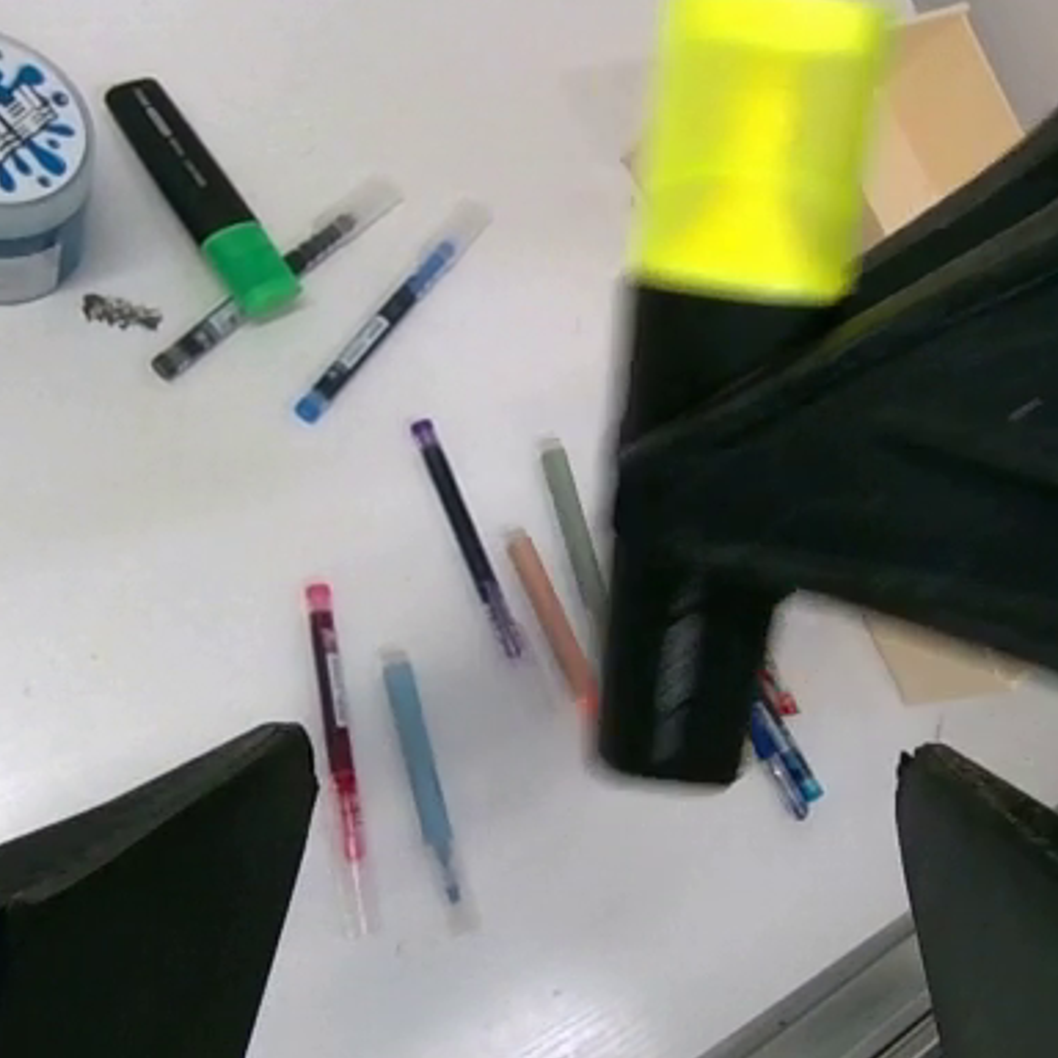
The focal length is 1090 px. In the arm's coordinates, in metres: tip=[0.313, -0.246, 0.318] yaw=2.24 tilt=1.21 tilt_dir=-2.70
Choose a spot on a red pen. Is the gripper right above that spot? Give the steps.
Red pen: pixel (326, 659)
Spot straight below the gripper: (598, 756)
Error right in the picture ≈ 0.037 m (measured in the arm's xy plane; from this camera angle, the point appears left of the landing spot)
Error up in the picture ≈ 0.079 m
Picture right, in the arm's axes = (cos(yaw), sin(yaw)) = (cos(2.24), sin(2.24)) = (-0.620, 0.784)
Picture up, in the arm's axes = (-sin(yaw), cos(yaw)) = (-0.784, -0.620)
Move = error right × picture right + error up × picture up = 0.037 × (-0.620, 0.784) + 0.079 × (-0.784, -0.620) = (-0.085, -0.020) m
Target = tip + move = (0.313, -0.246) + (-0.085, -0.020) = (0.228, -0.266) m
Distance to move = √((-0.085)² + (-0.020)²) = 0.087 m
Lined up (within 0.02 m)? 0.087 ≥ 0.02, so no
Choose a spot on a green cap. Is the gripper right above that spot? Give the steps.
Green cap: pixel (241, 252)
Spot straight below the gripper: (598, 756)
Error right in the picture ≈ -0.017 m
Error up in the picture ≈ 0.234 m
Picture right, in the arm's axes = (cos(yaw), sin(yaw)) = (cos(2.24), sin(2.24)) = (-0.620, 0.784)
Picture up, in the arm's axes = (-sin(yaw), cos(yaw)) = (-0.784, -0.620)
Move = error right × picture right + error up × picture up = -0.017 × (-0.620, 0.784) + 0.234 × (-0.784, -0.620) = (-0.173, -0.158) m
Target = tip + move = (0.313, -0.246) + (-0.173, -0.158) = (0.140, -0.404) m
Distance to move = √((-0.173)² + (-0.158)²) = 0.234 m
Lined up (within 0.02 m)? 0.234 ≥ 0.02, so no
